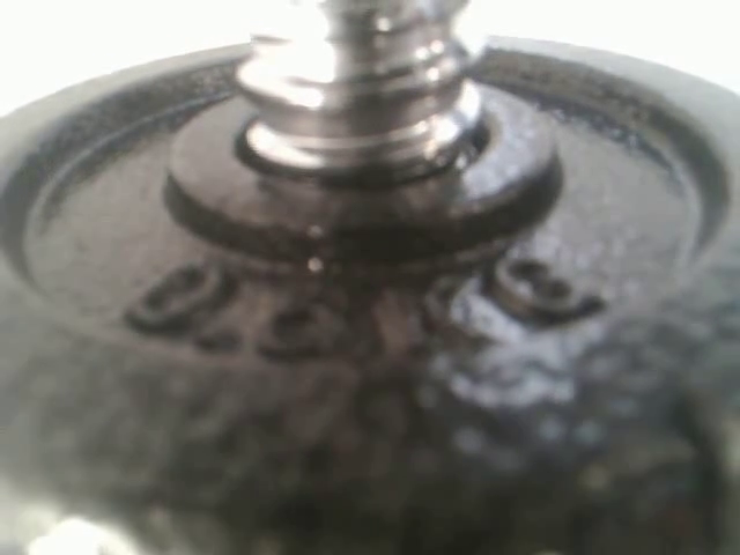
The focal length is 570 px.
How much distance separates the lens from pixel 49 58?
0.21m

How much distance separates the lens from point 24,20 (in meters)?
0.21

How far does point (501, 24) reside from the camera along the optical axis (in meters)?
0.21

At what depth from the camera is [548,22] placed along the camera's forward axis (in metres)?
0.21

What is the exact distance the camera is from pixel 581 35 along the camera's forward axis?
8.26 inches

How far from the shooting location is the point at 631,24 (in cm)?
20.9

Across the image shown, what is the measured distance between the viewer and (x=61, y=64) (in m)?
0.21

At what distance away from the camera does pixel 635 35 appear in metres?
0.21
